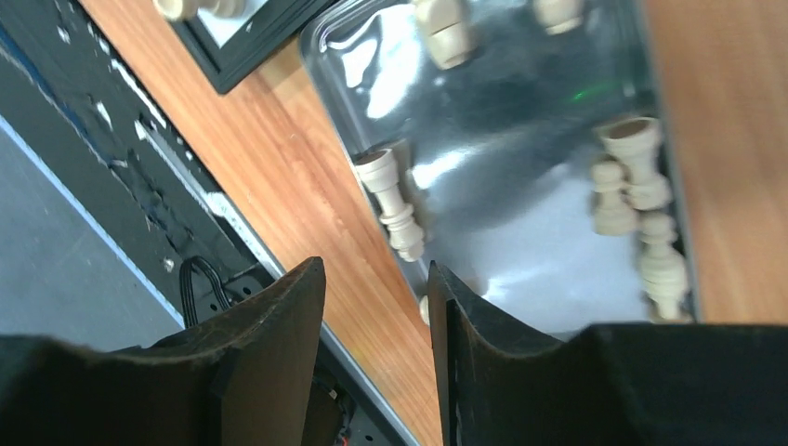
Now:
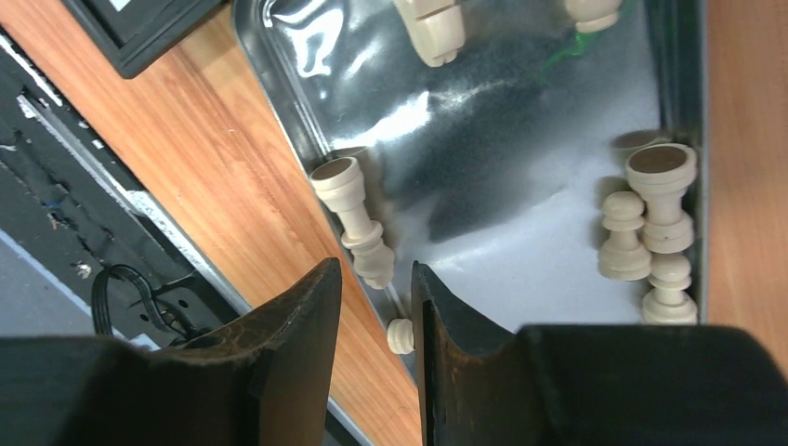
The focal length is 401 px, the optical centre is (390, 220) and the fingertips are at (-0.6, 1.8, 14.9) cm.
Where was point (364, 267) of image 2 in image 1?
[398, 241]
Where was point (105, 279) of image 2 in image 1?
[189, 268]
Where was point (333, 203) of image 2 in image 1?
[371, 183]
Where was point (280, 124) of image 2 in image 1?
[331, 125]
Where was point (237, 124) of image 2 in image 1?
[297, 130]
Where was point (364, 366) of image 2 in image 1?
[402, 348]
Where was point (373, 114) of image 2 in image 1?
[402, 113]
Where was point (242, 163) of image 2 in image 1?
[301, 162]
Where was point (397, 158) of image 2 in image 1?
[423, 147]
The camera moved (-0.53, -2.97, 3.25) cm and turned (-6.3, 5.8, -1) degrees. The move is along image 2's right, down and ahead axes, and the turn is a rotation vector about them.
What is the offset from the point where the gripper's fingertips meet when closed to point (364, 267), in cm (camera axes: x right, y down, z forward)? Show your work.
Match in image 1: (398, 241)
Lens distortion: small
Corrected for the turn = (398, 241) rotated by (6.3, -5.8, 1) degrees = (357, 197)
Disparity in y = 197 - 267 = -70 px
Pixels from centre = 197 - 220 = -23 px
Depth = (focal length × move down - pixels from centre × move ahead) / disparity = (401 × (-2.97) - (-23) × 3.25) / (-70) = (-1190.97 - (-74.75)) / (-70) = -1116.22 / (-70) = 15.9 cm
Right of the camera = (x - centre x) × depth / focal length = (364 - 390) × 15.9 / 401 = -1.0 cm
Down from the camera = (y - centre y) × depth / focal length = (267 - 220) × 15.9 / 401 = 1.9 cm
From the fingertips = (right, down, depth) - fingertips = (-1.0, 1.9, 15.9) - (-0.6, 1.8, 14.9) = (-0.4, 0.1, 1.0) cm
Would closing now pinch that exact spot? maybe
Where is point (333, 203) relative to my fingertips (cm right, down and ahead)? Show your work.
Match in image 1: (371, 183)
Lens distortion: small
Corrected for the turn = (371, 183) rotated by (6.3, -5.8, 1) degrees = (330, 137)
Disparity in y = 137 - 203 = -66 px
Pixels from centre = 137 - 220 = -83 px
Depth = (focal length × move down - pixels from centre × move ahead) / disparity = (401 × (-2.97) - (-83) × 3.25) / (-66) = (-1190.97 - (-269.75)) / (-66) = -921.22 / (-66) = 14.0 cm
Right of the camera = (x - centre x) × depth / focal length = (333 - 390) × 14.0 / 401 = -2.0 cm
Down from the camera = (y - centre y) × depth / focal length = (203 - 220) × 14.0 / 401 = -0.6 cm
From the fingertips = (right, down, depth) - fingertips = (-2.0, -0.6, 14.0) - (-0.6, 1.8, 14.9) = (-1.4, -2.4, -0.9) cm
Would closing now pinch that exact spot? no
